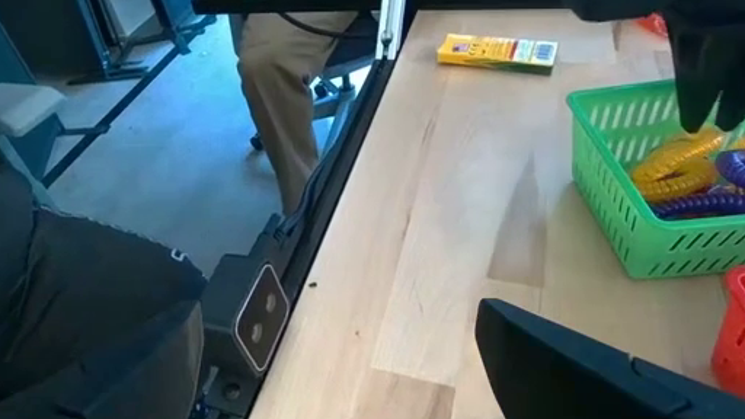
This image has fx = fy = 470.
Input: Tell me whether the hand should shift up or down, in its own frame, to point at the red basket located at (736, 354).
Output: down
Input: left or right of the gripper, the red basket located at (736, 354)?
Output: right
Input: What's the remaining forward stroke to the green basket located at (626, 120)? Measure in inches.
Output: 7.7 inches
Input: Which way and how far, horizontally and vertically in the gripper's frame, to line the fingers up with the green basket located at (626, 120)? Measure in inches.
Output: right: 7.3 inches; up: 0.8 inches
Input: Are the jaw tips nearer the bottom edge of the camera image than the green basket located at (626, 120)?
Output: yes
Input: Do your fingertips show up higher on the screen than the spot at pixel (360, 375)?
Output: yes
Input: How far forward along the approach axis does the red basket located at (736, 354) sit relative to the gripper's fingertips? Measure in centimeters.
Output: 6.5 centimeters
